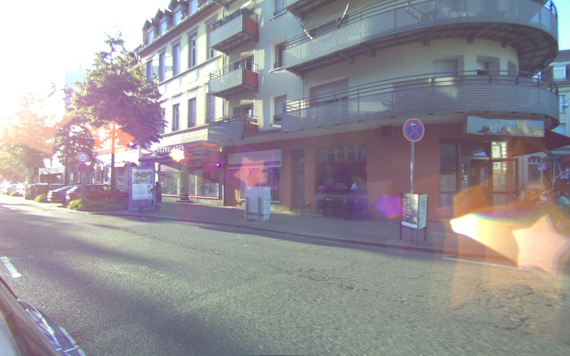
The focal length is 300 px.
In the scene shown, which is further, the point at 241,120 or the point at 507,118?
the point at 241,120

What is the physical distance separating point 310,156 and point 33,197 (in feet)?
99.9

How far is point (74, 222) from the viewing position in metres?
12.2

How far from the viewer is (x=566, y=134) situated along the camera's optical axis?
37.7 feet

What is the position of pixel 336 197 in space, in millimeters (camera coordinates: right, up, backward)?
(2533, -889, -13455)

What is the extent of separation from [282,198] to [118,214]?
355 inches

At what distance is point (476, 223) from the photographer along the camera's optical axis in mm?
10426

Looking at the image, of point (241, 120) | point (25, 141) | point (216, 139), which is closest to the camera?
point (241, 120)

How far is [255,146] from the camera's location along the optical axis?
1700 centimetres

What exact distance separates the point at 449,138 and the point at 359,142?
3.35 metres

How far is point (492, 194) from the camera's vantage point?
38.2 ft

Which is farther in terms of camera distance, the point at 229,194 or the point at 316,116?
the point at 229,194

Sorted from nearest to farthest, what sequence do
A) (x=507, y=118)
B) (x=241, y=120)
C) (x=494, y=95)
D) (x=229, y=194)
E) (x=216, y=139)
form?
(x=494, y=95) < (x=507, y=118) < (x=241, y=120) < (x=216, y=139) < (x=229, y=194)

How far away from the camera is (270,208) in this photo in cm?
1173

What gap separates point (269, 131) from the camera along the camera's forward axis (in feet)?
47.3

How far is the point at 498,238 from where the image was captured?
315 inches

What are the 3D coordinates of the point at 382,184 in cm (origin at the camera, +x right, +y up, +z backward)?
(412, -31, -1200)

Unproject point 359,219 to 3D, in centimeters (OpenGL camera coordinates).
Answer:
(306, -162, -1155)

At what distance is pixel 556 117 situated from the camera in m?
11.2

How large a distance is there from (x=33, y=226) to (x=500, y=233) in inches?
604

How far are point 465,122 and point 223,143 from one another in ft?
40.8

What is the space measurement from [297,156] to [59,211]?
1500cm

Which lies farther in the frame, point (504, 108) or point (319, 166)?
point (319, 166)
